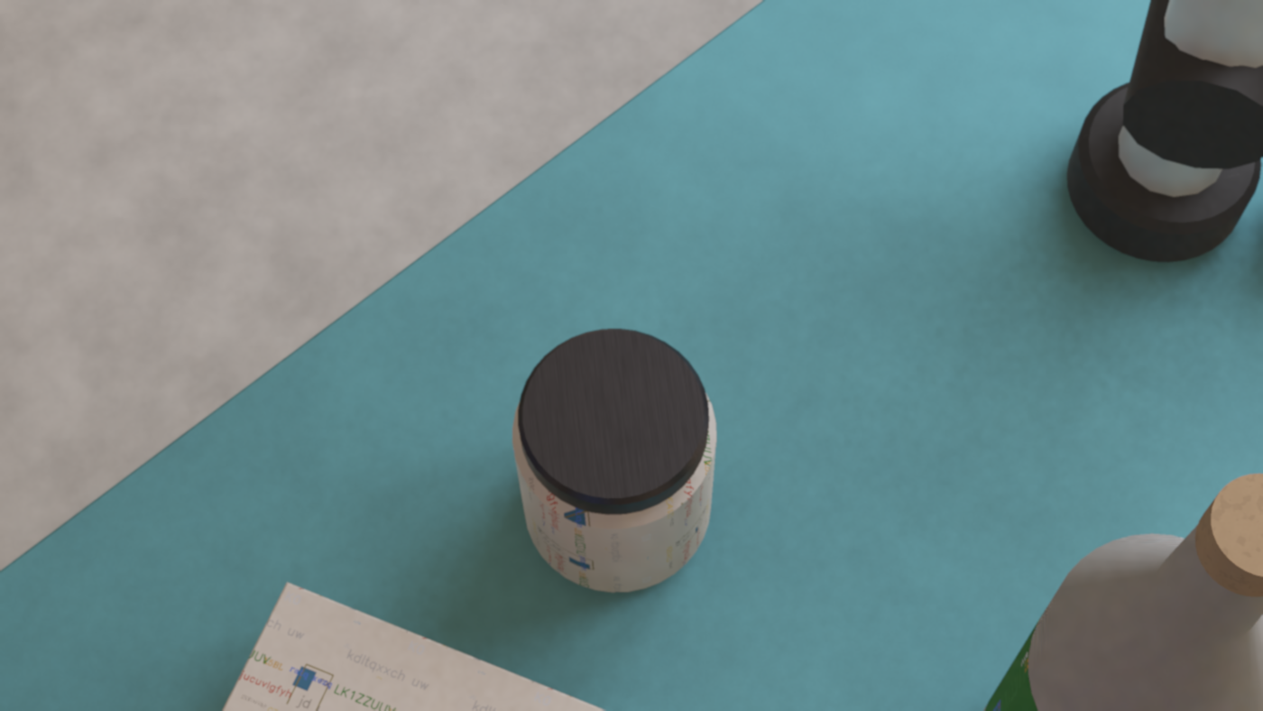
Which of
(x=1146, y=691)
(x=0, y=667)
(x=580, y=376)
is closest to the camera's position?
(x=1146, y=691)

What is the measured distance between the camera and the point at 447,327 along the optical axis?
0.889 metres

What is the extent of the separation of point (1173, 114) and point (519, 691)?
356mm

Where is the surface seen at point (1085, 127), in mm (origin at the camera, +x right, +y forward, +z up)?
(208, 892, 105)

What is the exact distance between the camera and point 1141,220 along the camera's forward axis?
87.1 cm

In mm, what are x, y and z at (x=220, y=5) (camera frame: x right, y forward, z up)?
(-397, 1879, 338)

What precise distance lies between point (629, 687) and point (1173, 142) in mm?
325

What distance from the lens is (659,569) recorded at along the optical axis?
81.5 cm

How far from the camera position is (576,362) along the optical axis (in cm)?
76.4

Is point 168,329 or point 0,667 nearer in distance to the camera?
point 0,667

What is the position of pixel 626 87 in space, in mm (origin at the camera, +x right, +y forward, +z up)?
(-5, 1836, 253)

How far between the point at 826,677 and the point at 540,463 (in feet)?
0.548

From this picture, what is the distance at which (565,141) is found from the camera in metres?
1.812

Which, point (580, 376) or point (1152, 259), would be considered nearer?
point (580, 376)

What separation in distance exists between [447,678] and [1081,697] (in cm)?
26.3

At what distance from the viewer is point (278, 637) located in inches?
30.51

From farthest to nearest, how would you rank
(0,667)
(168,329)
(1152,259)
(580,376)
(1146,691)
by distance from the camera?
(168,329) > (1152,259) > (0,667) > (580,376) > (1146,691)

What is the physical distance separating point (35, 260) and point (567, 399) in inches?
44.75

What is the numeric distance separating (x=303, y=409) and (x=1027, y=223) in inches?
13.60

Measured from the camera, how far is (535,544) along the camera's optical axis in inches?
32.88

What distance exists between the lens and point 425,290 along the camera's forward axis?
89.7 cm

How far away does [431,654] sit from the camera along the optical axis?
772mm

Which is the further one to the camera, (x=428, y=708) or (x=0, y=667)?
(x=0, y=667)
